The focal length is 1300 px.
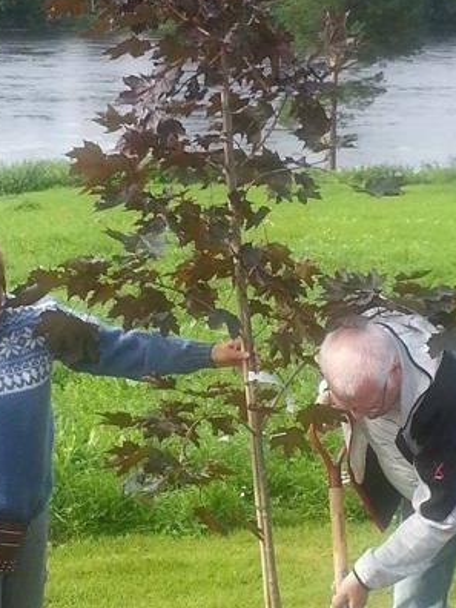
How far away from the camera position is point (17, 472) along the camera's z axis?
11.2 ft

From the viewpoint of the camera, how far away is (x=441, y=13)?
57.0m

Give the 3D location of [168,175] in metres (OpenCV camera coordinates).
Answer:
(-0.14, -0.30, 3.05)

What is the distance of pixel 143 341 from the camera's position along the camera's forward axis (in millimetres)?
3537

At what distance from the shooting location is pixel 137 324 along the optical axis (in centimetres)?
318

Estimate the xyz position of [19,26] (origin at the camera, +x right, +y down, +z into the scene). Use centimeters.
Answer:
(-1066, -1414, 6676)

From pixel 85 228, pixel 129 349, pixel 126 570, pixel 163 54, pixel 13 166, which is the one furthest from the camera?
pixel 13 166

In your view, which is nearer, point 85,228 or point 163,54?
point 163,54

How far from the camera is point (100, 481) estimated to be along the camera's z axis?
6.34 m

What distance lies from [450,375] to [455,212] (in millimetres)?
16961

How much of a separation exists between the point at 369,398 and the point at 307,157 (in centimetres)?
60

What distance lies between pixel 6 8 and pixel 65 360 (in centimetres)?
6189

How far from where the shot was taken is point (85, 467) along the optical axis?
6.55 metres

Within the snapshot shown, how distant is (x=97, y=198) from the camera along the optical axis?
3.25 meters

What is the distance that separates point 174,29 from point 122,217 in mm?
14283

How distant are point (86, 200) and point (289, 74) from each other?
17.6 meters

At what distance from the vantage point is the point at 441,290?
312 centimetres

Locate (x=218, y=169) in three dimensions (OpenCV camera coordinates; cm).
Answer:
(-2, -32, 314)

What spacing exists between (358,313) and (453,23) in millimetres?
60248

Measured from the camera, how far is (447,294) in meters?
3.10

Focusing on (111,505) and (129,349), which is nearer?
(129,349)

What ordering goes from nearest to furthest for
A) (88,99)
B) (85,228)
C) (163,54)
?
(163,54) < (85,228) < (88,99)

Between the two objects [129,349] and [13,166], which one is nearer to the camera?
[129,349]
